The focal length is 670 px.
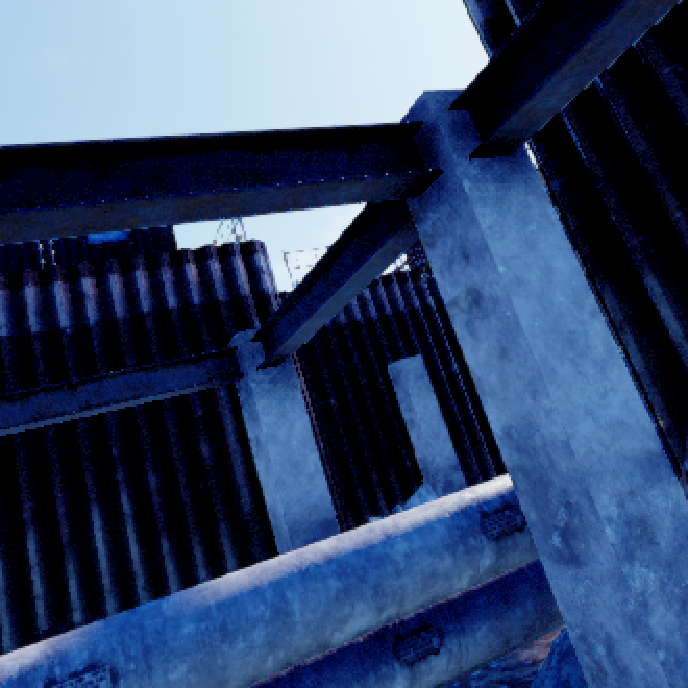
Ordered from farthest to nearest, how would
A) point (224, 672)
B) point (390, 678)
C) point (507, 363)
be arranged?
point (390, 678) → point (224, 672) → point (507, 363)

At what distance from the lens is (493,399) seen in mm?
4145

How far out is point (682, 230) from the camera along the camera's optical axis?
5.42 metres

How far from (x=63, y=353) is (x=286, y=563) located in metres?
8.54

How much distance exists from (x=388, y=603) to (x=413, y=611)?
0.36m

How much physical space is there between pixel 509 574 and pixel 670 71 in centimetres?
447

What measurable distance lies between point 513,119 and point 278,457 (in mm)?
5533

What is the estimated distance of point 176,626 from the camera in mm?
4594

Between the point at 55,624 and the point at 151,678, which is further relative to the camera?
the point at 55,624

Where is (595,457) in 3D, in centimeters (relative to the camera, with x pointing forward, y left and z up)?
(369, -132, -56)

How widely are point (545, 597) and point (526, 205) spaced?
3778mm

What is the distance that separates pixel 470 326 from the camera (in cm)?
418

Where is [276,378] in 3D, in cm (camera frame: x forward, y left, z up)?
(849, 85, -37)

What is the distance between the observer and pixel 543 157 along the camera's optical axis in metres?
6.53

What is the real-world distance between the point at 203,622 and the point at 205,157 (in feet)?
9.83

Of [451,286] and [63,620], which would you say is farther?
[63,620]

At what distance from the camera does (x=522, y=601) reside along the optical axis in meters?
6.18

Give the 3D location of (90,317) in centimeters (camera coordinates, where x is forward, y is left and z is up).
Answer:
(1243, 474, 56)

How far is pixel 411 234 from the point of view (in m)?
5.09

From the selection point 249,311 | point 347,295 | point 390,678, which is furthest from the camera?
point 249,311

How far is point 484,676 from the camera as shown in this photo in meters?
7.99

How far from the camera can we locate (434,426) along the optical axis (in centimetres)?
1492

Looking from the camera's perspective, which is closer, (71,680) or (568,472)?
(568,472)
